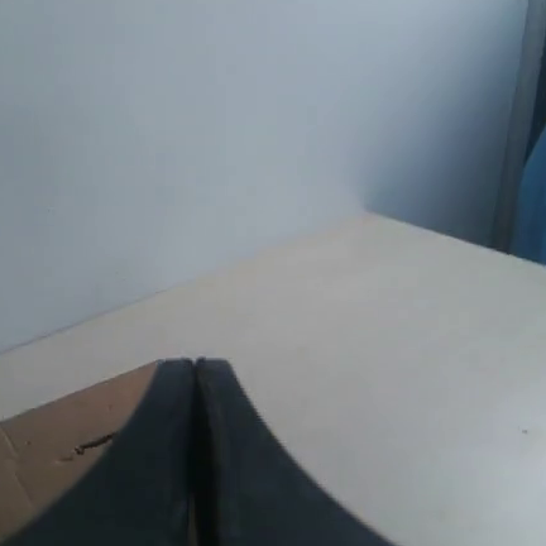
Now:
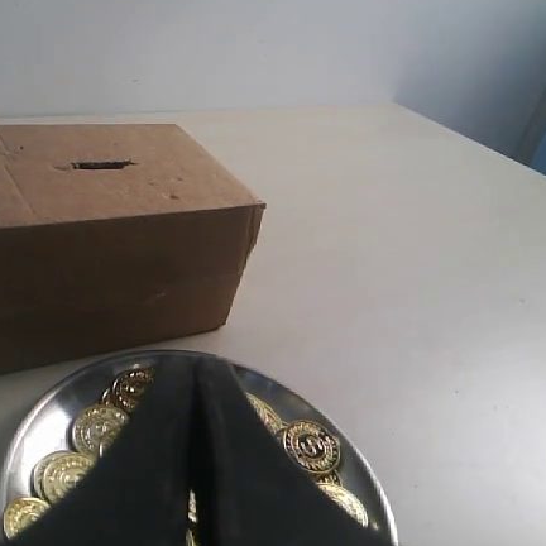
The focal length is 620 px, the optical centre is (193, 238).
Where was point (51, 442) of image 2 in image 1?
out of view
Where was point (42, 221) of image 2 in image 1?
hidden
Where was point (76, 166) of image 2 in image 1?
[79, 450]
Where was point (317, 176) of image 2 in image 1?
[307, 327]
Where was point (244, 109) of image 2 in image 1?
[228, 263]
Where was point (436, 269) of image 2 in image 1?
[437, 412]
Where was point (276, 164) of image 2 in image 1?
[267, 325]
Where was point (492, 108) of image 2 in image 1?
[461, 182]
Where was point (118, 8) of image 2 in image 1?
[92, 224]
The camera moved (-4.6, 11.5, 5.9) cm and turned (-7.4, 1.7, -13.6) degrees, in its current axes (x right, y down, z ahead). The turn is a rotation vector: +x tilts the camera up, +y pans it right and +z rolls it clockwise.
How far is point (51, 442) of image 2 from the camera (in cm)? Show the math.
In image 1: out of view, so can't triangulate
Depth by eye ≈ 33.2 cm
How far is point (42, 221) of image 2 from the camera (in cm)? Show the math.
In image 1: hidden, so can't triangulate
Depth by eye ≈ 33.1 cm
